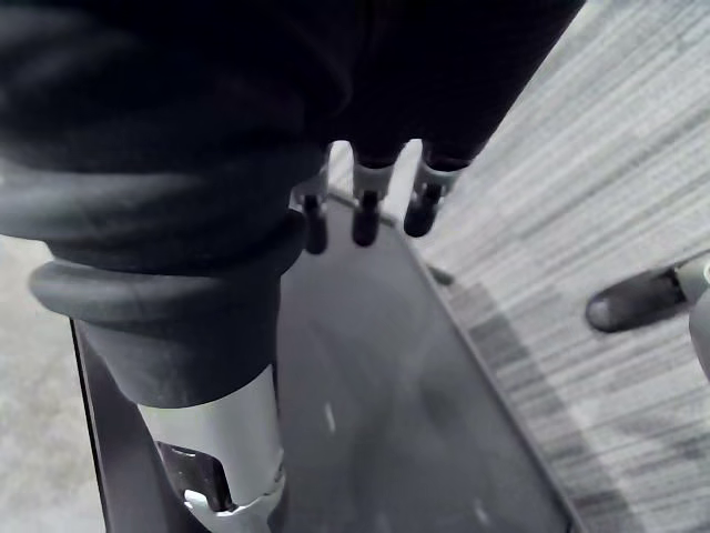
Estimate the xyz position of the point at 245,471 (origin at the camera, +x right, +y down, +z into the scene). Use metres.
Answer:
(-0.025, 0.048, 0.084)

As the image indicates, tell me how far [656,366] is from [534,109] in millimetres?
444

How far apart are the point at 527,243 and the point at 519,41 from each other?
0.569m

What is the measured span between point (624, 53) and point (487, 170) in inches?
9.73

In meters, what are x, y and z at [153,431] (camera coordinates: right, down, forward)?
(-0.042, 0.034, 0.074)

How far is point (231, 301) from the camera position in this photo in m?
0.061

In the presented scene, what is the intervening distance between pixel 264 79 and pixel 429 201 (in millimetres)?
124

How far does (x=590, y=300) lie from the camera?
1.681ft

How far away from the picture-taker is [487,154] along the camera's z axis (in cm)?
62.4

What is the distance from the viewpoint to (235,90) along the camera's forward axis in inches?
1.80

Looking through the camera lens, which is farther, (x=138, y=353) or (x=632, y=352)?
(x=632, y=352)

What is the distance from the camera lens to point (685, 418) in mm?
438

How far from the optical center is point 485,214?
2.025 feet

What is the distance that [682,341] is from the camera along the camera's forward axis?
0.446 metres

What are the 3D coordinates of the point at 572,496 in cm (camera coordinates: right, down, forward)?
(35.0, 33.5, 51.3)

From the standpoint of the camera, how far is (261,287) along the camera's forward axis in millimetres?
65

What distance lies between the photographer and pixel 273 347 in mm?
78

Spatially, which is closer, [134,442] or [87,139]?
[87,139]

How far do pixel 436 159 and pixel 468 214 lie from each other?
551 millimetres

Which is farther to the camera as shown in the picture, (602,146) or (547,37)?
(602,146)

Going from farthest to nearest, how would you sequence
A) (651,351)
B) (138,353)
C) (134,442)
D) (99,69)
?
(651,351), (134,442), (138,353), (99,69)

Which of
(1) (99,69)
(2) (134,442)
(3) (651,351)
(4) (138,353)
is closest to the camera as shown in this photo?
(1) (99,69)
